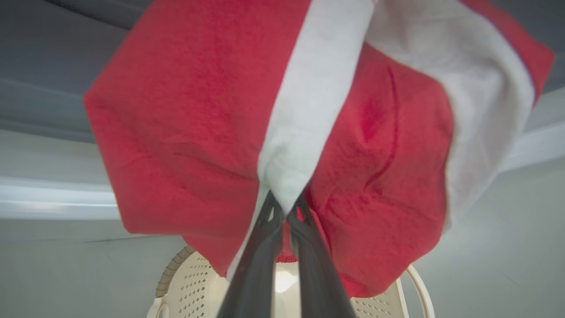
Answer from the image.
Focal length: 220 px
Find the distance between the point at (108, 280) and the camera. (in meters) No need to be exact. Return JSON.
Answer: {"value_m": 0.31}
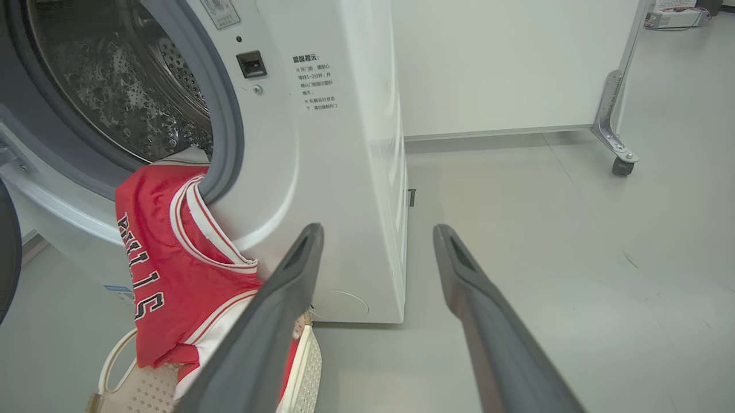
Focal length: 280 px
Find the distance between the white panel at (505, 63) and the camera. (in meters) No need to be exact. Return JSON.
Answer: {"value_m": 0.73}
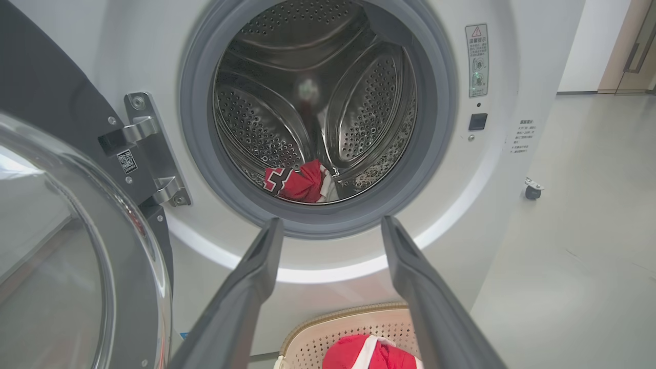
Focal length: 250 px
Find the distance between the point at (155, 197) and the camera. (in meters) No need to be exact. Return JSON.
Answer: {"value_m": 0.27}
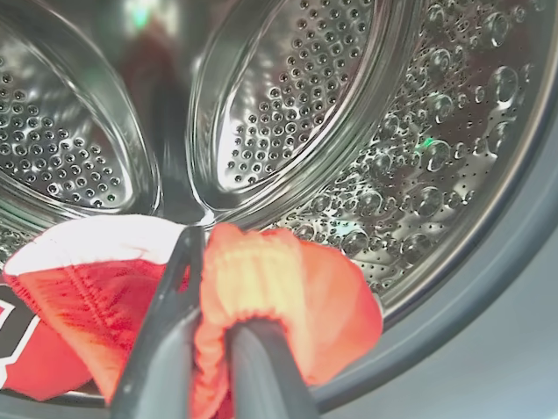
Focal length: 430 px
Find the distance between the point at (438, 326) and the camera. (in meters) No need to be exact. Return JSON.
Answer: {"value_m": 0.19}
